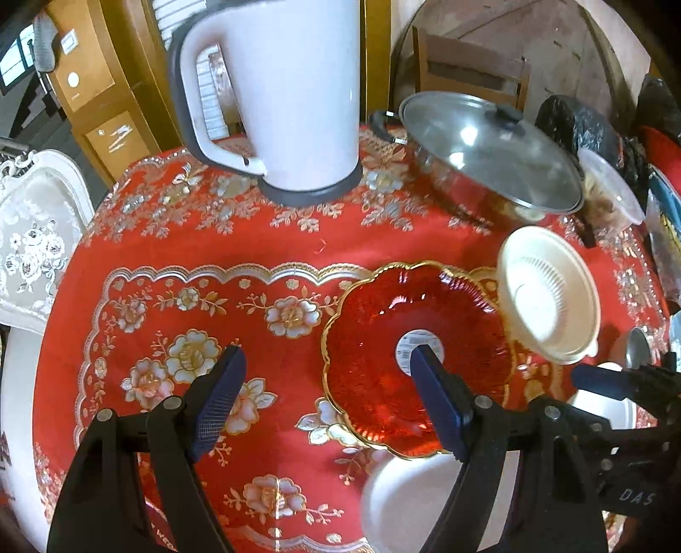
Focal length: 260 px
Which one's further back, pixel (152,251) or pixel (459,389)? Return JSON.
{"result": "pixel (152,251)"}
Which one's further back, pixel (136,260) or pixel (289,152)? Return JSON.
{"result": "pixel (136,260)"}
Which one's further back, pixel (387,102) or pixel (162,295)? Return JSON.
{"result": "pixel (387,102)"}
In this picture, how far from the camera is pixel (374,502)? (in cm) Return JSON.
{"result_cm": 12.5}
